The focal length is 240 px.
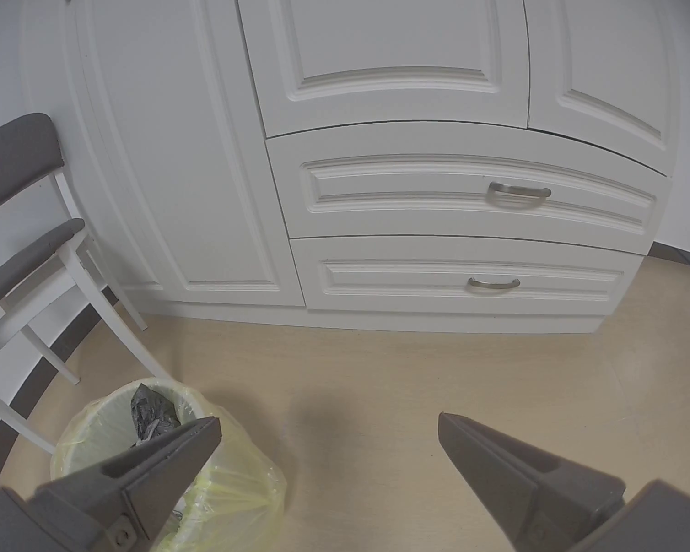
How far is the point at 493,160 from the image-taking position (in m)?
0.312

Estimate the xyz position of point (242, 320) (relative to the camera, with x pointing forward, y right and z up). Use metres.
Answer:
(0.637, -0.296, -0.126)

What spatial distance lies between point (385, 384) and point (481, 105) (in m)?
0.510

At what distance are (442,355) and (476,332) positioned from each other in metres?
0.115

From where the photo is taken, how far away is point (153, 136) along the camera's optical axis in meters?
0.337

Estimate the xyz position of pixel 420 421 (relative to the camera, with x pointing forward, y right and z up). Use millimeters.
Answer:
(384, 146, -266)

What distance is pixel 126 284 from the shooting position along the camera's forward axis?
610 mm

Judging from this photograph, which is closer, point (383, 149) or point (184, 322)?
point (383, 149)

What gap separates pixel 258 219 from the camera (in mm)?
433

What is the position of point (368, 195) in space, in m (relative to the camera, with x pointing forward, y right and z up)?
(0.378, 0.038, 0.129)

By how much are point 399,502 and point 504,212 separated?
49.4cm

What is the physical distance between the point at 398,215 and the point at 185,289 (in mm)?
579

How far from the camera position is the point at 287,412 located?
16.52 inches

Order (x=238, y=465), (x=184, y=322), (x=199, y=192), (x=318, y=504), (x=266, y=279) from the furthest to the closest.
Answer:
(x=184, y=322) → (x=266, y=279) → (x=199, y=192) → (x=318, y=504) → (x=238, y=465)

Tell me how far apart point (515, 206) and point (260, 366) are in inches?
24.07

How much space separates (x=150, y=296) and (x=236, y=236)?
47.5 centimetres

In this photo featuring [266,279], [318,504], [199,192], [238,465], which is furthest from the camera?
[266,279]

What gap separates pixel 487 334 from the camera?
1.737 feet

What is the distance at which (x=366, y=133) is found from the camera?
32.0cm

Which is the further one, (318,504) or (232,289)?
(232,289)

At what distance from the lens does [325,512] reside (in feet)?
0.865

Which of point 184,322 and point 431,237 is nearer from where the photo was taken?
point 431,237

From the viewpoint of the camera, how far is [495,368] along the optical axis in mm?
454
